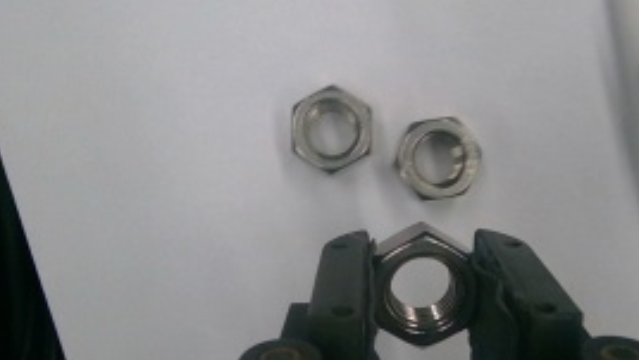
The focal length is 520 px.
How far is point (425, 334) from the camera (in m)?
0.103
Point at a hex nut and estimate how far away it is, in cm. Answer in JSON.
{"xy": [332, 101], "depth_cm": 13.5}
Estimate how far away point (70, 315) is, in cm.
14.6
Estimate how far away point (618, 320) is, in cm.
15.5
